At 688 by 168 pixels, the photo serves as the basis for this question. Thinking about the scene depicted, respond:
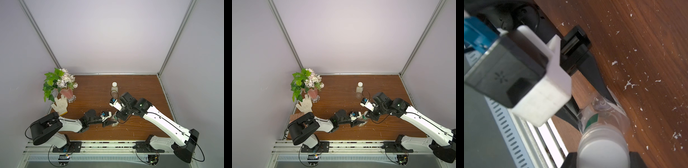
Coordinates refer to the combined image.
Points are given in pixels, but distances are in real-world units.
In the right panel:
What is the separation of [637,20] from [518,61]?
31.2cm

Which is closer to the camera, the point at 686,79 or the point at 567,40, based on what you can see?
the point at 567,40

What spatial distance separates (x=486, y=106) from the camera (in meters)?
0.36

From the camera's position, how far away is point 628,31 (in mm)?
291

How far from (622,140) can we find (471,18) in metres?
0.11

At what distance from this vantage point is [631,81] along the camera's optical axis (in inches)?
11.00

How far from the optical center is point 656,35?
0.28m

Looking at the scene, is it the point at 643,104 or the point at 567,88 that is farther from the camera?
the point at 643,104

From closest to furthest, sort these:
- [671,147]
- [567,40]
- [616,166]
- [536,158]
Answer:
[616,166] < [567,40] < [671,147] < [536,158]

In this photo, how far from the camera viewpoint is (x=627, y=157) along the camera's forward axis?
3.05 inches

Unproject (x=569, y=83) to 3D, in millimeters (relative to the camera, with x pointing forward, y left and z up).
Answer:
(84, 3, 0)

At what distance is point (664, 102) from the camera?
257mm

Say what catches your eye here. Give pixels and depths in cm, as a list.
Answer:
- white bottle cap (603, 167): 8.0 cm

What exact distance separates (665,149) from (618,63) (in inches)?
8.21

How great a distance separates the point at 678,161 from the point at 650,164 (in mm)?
62

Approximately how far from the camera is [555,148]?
0.30 m

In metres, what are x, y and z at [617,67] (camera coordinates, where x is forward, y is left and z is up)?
(0.291, -0.100, 0.038)

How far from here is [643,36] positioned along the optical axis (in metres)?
0.28
